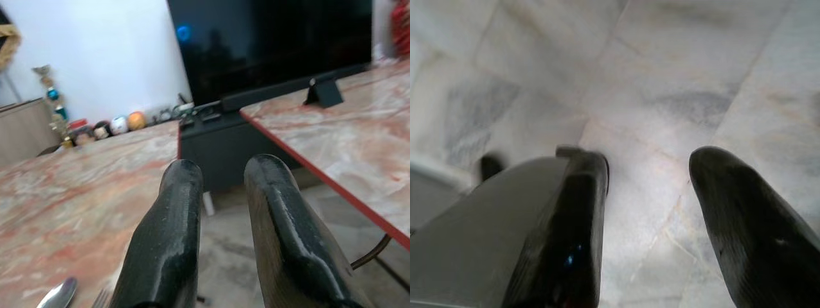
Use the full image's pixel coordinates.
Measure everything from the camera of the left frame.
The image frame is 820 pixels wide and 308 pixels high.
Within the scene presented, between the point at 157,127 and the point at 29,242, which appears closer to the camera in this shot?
the point at 29,242

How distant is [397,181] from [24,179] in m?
0.895

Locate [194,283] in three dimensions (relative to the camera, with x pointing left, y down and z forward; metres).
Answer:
(0.003, 0.033, 0.065)

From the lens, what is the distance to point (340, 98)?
0.674m

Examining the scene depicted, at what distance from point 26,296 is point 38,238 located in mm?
134

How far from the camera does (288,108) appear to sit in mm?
755

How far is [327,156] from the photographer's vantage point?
1.442 feet

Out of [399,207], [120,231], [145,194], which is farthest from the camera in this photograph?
[145,194]

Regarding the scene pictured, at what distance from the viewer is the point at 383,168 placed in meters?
0.371

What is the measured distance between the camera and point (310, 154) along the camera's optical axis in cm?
46.3

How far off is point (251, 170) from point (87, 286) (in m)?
0.307

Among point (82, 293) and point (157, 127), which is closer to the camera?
point (82, 293)

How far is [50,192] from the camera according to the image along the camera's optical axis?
61.3 cm

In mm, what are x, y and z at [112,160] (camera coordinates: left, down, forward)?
(259, 18, 720)

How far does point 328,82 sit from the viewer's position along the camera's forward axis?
66.7cm

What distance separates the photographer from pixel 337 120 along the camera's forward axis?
57.3cm

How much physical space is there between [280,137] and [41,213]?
0.528 m

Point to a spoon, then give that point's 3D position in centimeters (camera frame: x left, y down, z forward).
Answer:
[57, 295], at (16.5, 15.9, 28.6)
